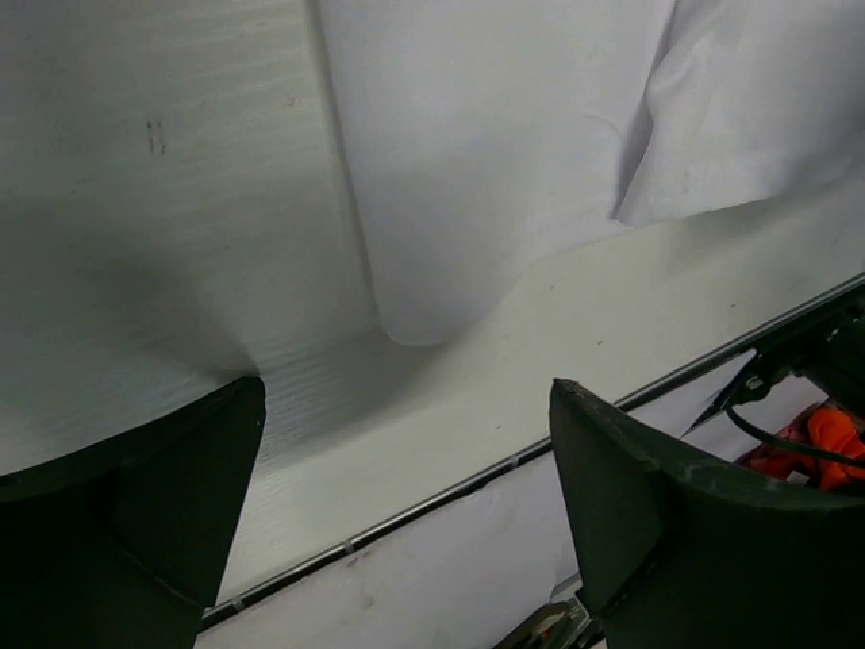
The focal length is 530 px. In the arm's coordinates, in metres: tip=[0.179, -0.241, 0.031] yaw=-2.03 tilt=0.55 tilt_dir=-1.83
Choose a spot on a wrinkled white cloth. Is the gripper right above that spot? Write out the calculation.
Wrinkled white cloth: at (511, 125)
Where the gripper would land: (368, 340)
Offset right in the picture ~ 0.045 m
Offset up in the picture ~ 0.059 m
Picture right, in the arm's axes = (cos(yaw), sin(yaw)) = (cos(-2.03), sin(-2.03)) = (-0.443, -0.896)
Picture up, in the arm's axes = (-sin(yaw), cos(yaw)) = (0.896, -0.443)
Move = offset right * picture right + offset up * picture up = 0.045 * (-0.443, -0.896) + 0.059 * (0.896, -0.443) = (0.033, -0.066) m
New position = tip + move = (0.179, -0.241) + (0.033, -0.066) = (0.212, -0.307) m
Length of the move = sqrt(0.033**2 + (-0.066)**2) = 0.074 m
Lined up (within 0.02 m)? 0.074 >= 0.02, so no
